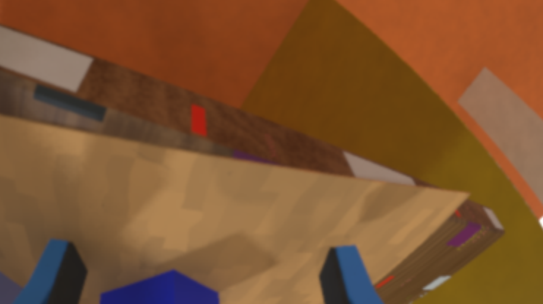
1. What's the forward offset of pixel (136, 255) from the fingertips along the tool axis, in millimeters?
About 6 mm
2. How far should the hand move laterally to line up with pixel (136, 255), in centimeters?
2.8 cm left
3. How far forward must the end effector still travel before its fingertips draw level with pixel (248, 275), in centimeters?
About 1.3 cm
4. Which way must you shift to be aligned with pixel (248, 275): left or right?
Right
